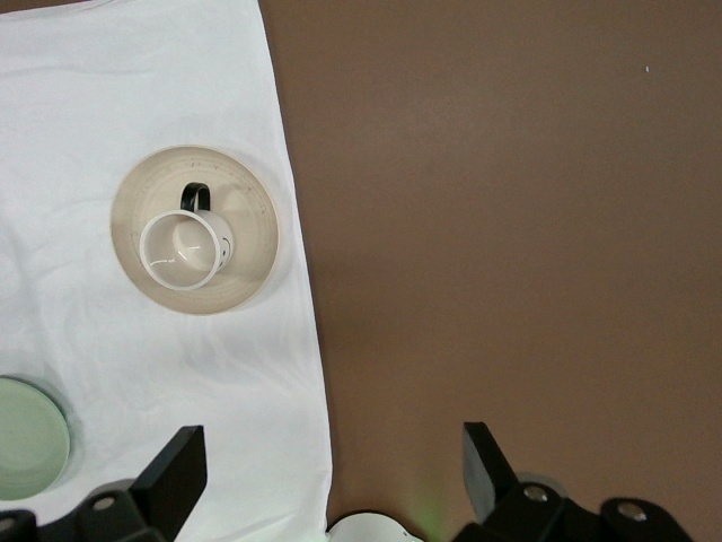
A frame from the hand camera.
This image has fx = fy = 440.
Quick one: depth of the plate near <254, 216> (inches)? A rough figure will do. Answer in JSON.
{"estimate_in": 23}
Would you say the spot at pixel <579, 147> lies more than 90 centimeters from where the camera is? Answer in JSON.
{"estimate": false}
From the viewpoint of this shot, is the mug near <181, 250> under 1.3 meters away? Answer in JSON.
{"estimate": true}
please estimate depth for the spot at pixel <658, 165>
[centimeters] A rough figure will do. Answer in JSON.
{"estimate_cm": 57}
